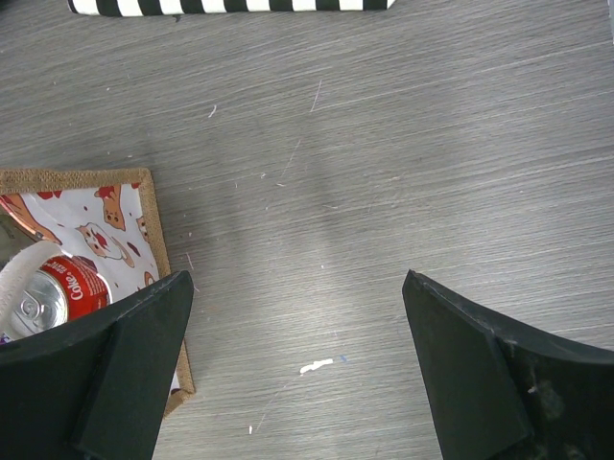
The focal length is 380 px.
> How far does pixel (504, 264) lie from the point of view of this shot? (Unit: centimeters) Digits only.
31.7
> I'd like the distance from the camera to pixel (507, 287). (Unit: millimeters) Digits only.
319
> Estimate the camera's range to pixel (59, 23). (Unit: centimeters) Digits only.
34.2
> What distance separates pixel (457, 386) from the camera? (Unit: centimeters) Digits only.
9.9
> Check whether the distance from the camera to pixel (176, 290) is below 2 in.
no
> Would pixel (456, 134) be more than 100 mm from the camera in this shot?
yes
